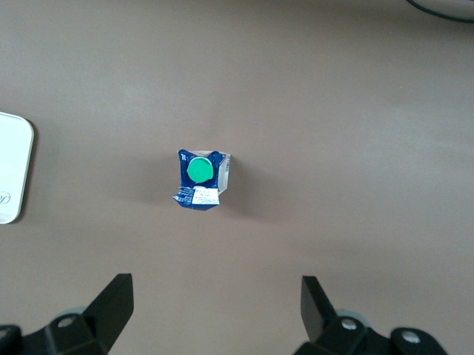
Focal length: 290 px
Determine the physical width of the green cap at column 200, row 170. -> 33 millimetres.
